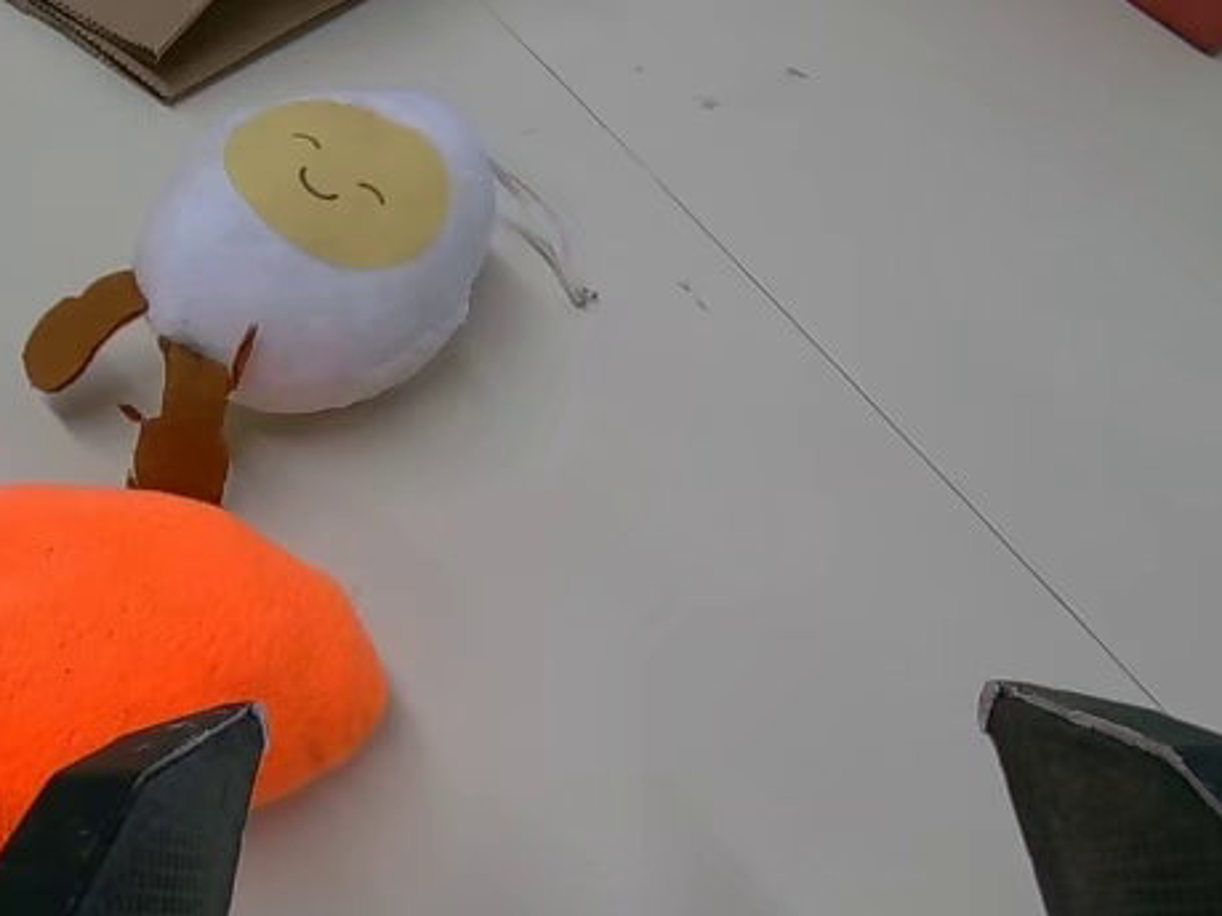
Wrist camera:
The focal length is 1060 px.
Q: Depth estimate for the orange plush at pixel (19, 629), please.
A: About 6.2 inches.
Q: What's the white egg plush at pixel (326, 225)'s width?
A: About 2.6 inches.
